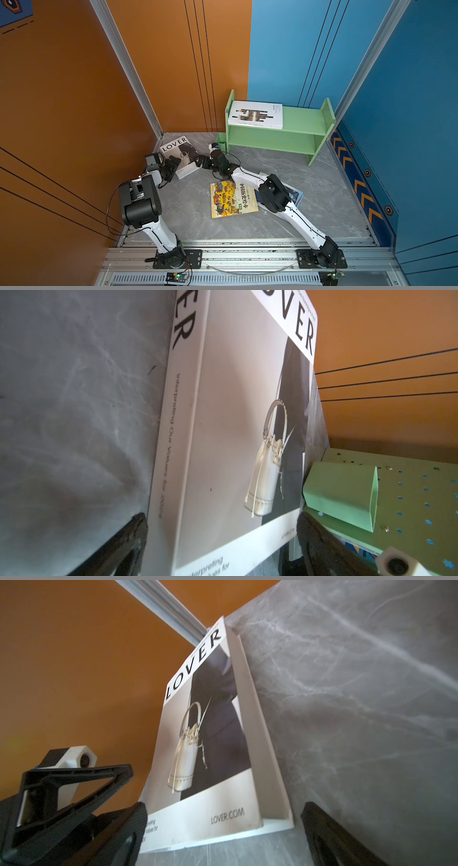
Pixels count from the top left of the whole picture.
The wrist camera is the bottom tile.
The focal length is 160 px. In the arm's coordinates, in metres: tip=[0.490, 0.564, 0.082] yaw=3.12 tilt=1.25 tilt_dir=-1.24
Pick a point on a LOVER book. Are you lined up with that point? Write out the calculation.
LOVER book: at (210, 728)
Going straight down, the gripper lands at: (236, 812)
Gap right in the image ≈ -0.027 m
Gap up in the image ≈ 0.070 m
Image right, in the arm's axes = (cos(yaw), sin(yaw)) = (cos(3.12), sin(3.12)) = (-1.000, 0.022)
Image up, in the arm's axes = (-sin(yaw), cos(yaw)) = (-0.022, -1.000)
Move = gap right * image right + gap up * image up = -0.027 * (-1.000, 0.022) + 0.070 * (-0.022, -1.000) = (0.025, -0.071) m
Target = tip + move = (0.490, 0.564) + (0.025, -0.071) = (0.515, 0.493) m
Distance to move = sqrt(0.025^2 + (-0.071)^2) = 0.075 m
Lined up (within 0.02 m)? 0.075 >= 0.02, so no
